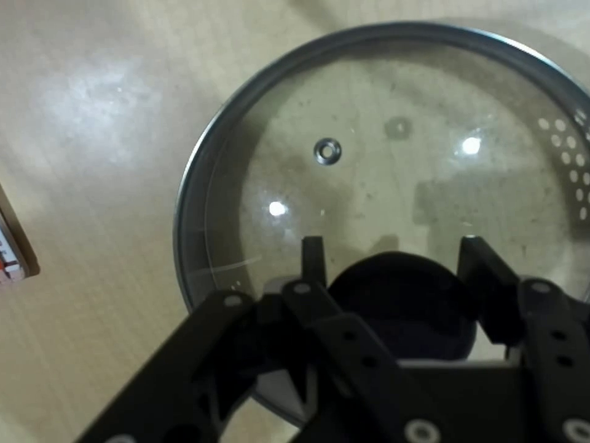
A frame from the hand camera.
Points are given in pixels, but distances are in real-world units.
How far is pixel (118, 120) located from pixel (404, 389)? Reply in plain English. The distance from pixel (118, 120) to pixel (404, 389) is 210 millimeters.
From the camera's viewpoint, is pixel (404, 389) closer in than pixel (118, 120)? Yes
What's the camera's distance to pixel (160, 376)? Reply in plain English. Looking through the camera, pixel (160, 376) is about 91 millimeters away.
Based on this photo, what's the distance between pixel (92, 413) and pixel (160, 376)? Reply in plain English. The Euclidean distance from pixel (92, 413) to pixel (160, 376) measures 260 millimeters.
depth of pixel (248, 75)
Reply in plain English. The distance from the camera to pixel (248, 75) is 217 millimeters.
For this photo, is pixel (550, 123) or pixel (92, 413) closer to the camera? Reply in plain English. Out of pixel (550, 123) and pixel (92, 413), closest to the camera is pixel (550, 123).
